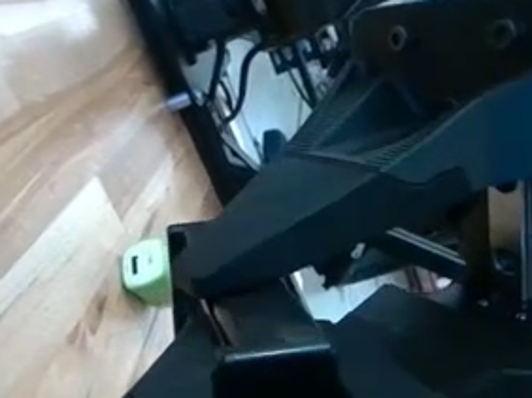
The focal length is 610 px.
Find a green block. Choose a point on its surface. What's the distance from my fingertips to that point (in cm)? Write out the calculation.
Where the fingertips would meet: pixel (255, 351), depth ≈ 11.0 cm
Green block: pixel (146, 259), depth ≈ 34.8 cm
Forward = object depth - fingertip depth = 34.8 - 11.0 = 23.8 cm
Right of the fingertips ≈ -4.0 cm
Down from the fingertips ≈ -1.1 cm
Distance = √(forward² + right² + down²) = √(23.8² + (-4.0)² + (-1.1)²) = 24.2 cm
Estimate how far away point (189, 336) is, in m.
0.095
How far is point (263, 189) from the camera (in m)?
0.116
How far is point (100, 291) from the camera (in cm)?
32.8
